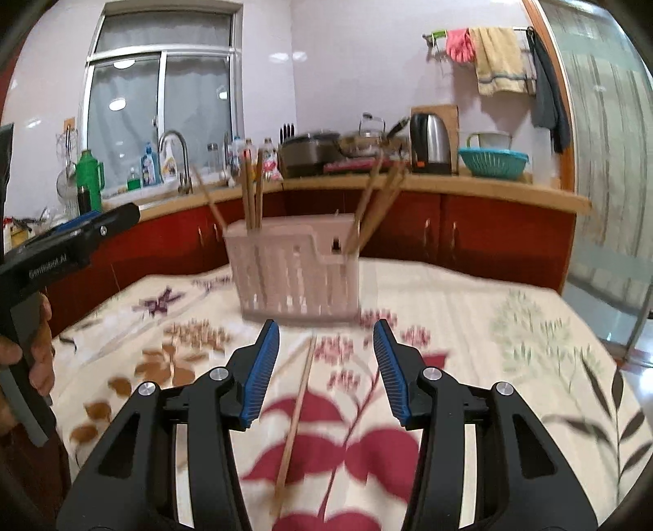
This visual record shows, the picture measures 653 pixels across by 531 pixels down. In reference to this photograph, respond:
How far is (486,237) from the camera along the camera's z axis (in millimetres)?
552

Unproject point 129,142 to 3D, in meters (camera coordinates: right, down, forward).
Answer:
(-1.234, -0.755, 1.074)

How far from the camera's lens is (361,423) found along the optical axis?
0.20 meters

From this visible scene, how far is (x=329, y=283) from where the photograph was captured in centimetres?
32.3

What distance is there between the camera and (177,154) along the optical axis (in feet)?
3.96

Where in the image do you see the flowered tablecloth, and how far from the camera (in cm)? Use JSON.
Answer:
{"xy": [489, 326], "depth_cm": 30.2}

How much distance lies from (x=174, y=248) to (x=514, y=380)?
3.249 feet

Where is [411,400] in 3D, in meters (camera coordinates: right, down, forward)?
(0.027, 0.043, 0.068)

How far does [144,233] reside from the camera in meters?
0.70

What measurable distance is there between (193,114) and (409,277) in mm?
1705

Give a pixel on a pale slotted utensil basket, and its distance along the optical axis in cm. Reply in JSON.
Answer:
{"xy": [294, 269], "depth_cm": 32.2}

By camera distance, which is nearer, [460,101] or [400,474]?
[400,474]

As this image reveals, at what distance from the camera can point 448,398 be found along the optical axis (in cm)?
6.3

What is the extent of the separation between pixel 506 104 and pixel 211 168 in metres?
1.67

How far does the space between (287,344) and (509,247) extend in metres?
0.57

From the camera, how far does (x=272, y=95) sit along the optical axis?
1.49 meters

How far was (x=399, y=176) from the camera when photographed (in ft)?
0.77

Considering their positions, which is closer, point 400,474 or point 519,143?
point 400,474

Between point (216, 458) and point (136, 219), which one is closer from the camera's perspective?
point (216, 458)
